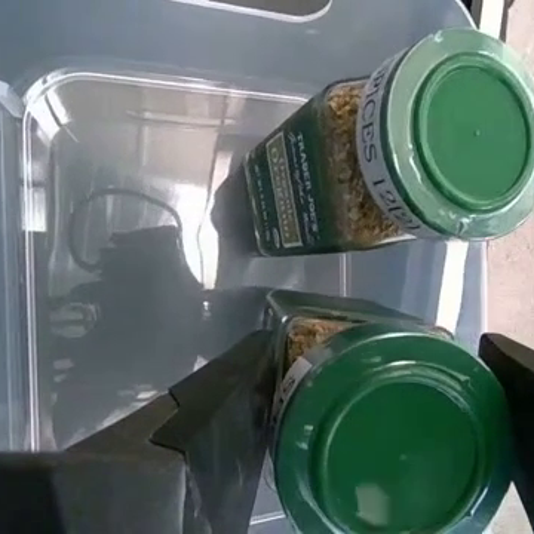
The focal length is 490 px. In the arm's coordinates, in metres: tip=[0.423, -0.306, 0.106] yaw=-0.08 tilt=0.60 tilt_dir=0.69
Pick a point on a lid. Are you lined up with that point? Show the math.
Lid: at (392, 451)
Going straight down, the gripper lands at: (380, 355)
Offset right in the picture ≈ -0.014 m (as if seen from straight overhead; perspective puts the point's pixel right of the landing spot)
Offset up in the picture ≈ -0.012 m
Picture right, in the arm's axes = (cos(yaw), sin(yaw)) = (cos(-0.08), sin(-0.08)) = (0.997, -0.080)
Picture up, in the arm's axes = (-sin(yaw), cos(yaw)) = (0.080, 0.997)
Move = offset right × picture right + offset up × picture up = -0.014 × (0.997, -0.080) + (-0.012) × (0.080, 0.997) = (-0.015, -0.011) m
New position = tip + move = (0.423, -0.306) + (-0.015, -0.011) = (0.408, -0.317) m
Distance to move = √((-0.015)² + (-0.011)²) = 0.019 m
Lined up (within 0.02 m)? 0.019 < 0.02, so yes
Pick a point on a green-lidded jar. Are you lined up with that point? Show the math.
Green-lidded jar: at (405, 157)
Going straight down, the gripper lands at: (380, 355)
Offset right in the picture ≈ -0.009 m (as if seen from straight overhead; perspective puts the point's pixel right of the landing spot)
Offset up in the picture ≈ 0.038 m
Picture right, in the arm's axes = (cos(yaw), sin(yaw)) = (cos(-0.08), sin(-0.08)) = (0.997, -0.080)
Picture up, in the arm's axes = (-sin(yaw), cos(yaw)) = (0.080, 0.997)
Move = offset right × picture right + offset up × picture up = -0.009 × (0.997, -0.080) + 0.038 × (0.080, 0.997) = (-0.006, 0.039) m
New position = tip + move = (0.423, -0.306) + (-0.006, 0.039) = (0.417, -0.267) m
Distance to move = √((-0.006)² + 0.039²) = 0.039 m
Lined up (within 0.02 m)? 0.039 ≥ 0.02, so no
